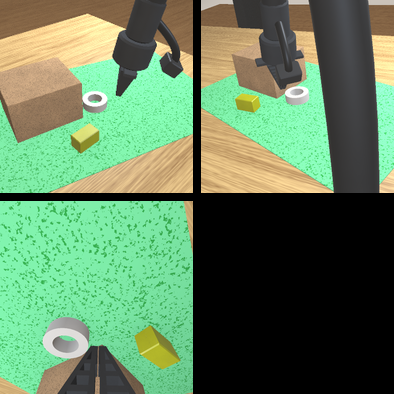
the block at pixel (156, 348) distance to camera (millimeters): 141
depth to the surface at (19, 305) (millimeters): 153
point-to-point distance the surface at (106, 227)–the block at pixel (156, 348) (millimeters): 135
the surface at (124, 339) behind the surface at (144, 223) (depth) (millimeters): 73
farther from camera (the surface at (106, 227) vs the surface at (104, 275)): surface at (104, 275)
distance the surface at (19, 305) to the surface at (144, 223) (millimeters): 156
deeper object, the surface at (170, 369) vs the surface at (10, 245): surface at (170, 369)
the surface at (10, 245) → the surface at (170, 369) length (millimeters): 284
